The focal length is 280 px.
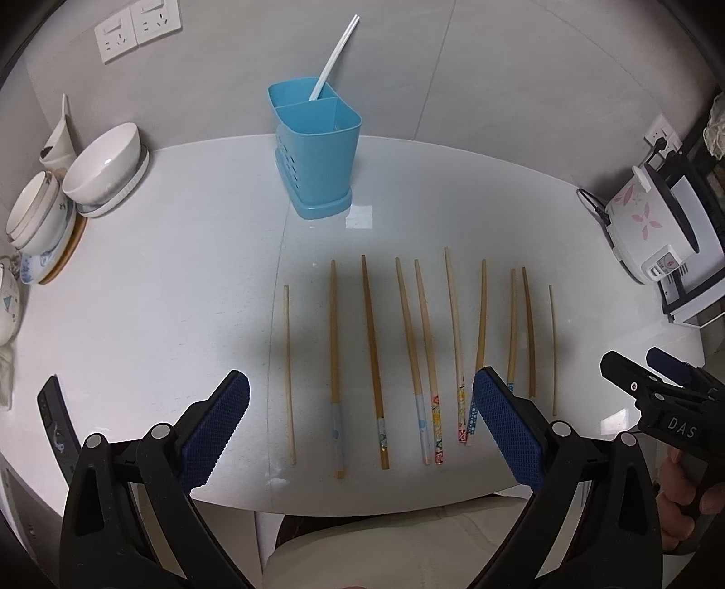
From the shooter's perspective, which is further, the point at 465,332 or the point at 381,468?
the point at 465,332

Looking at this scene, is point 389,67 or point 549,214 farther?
point 549,214

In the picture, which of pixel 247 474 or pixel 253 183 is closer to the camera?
pixel 247 474

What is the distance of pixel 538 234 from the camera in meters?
0.394

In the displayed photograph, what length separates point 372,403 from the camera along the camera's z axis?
0.266m

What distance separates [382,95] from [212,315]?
404 millimetres

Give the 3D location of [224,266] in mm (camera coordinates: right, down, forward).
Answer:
(-164, -40, 308)

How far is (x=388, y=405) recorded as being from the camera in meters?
0.267

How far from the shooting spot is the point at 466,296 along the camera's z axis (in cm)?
32.8

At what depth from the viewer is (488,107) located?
351 mm

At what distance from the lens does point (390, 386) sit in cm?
27.6

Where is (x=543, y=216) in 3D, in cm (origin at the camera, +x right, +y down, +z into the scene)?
(34.0, -15.2, 41.4)

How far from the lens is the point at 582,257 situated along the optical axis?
0.392 m

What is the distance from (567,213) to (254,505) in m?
0.696

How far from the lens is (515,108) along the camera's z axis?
0.341 metres

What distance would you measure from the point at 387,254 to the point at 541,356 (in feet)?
0.814

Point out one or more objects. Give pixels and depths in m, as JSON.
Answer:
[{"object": "white table", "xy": [159, 295], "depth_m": 0.282}, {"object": "blue two-compartment holder", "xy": [317, 150], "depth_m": 0.247}]

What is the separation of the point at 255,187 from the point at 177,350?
0.248 meters
